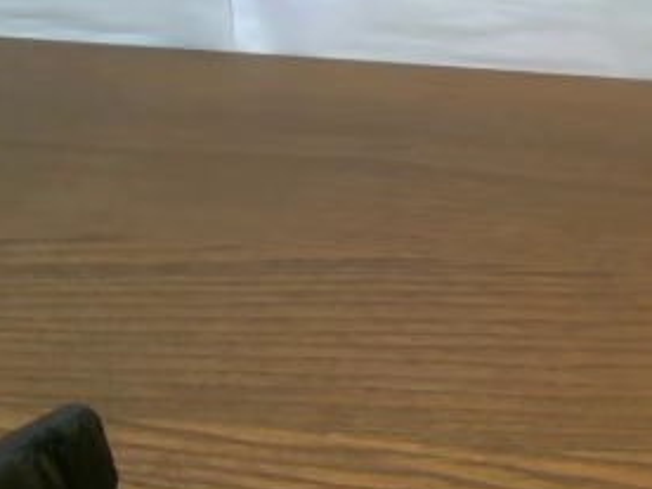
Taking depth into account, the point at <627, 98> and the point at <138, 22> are 40.1 centimetres apart.
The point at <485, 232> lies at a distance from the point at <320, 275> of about 9.7 centimetres.
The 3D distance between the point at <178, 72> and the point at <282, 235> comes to 24.4 centimetres.
